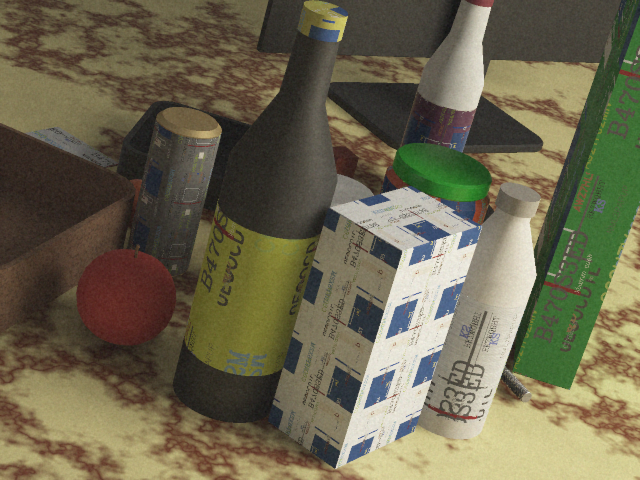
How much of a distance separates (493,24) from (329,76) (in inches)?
28.29

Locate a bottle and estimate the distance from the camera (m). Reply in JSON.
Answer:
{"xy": [484, 319], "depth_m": 1.120}

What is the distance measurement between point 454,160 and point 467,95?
0.20m

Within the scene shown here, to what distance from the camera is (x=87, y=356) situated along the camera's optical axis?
1137 millimetres

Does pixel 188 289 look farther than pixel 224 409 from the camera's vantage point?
Yes

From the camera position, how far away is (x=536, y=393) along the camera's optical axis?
4.135 ft

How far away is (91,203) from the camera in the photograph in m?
1.31

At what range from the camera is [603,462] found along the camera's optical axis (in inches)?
46.82

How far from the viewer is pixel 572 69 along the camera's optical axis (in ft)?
6.88

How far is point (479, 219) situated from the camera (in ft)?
4.17

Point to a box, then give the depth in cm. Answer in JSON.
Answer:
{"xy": [372, 323], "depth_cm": 104.1}

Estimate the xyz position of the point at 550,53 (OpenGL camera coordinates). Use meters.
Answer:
(0.269, 0.218, -1.817)

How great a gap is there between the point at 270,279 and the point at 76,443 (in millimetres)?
170

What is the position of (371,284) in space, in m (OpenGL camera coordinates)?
(0.034, -0.030, -1.035)

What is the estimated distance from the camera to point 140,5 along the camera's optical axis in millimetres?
1879

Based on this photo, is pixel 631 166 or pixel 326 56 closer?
pixel 326 56

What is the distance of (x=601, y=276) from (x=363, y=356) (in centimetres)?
27.2

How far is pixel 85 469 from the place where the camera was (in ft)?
3.33

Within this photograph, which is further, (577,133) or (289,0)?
(289,0)
